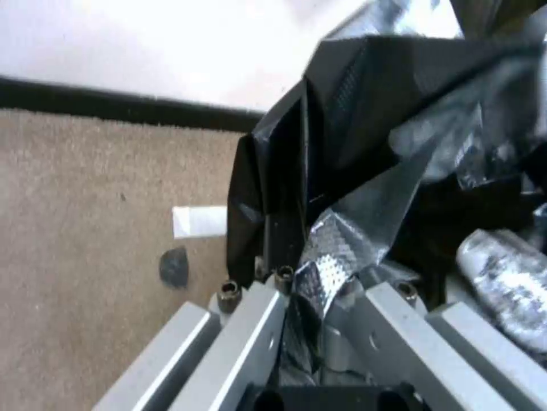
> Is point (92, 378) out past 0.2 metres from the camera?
yep
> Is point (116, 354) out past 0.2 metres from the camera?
yep
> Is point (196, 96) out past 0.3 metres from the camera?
yep
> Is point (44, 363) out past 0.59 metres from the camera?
nope
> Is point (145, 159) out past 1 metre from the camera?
nope
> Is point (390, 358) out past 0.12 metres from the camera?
nope
